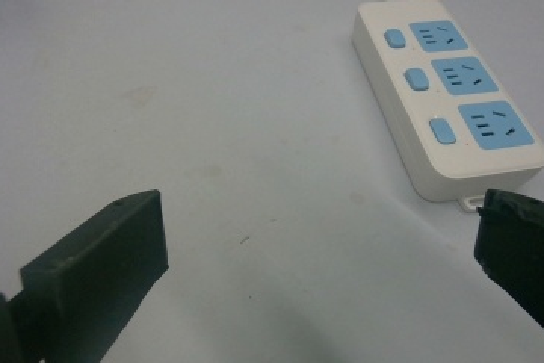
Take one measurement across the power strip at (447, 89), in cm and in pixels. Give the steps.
Real size ≈ 7.9 cm
Endpoints: (390, 131), (484, 63)
Size in the image = sqrt((484 - 390)^2 + (131 - 63)^2) = 116 px
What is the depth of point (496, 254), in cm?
8.5
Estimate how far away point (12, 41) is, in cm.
26.5
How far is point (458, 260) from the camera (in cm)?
17.9
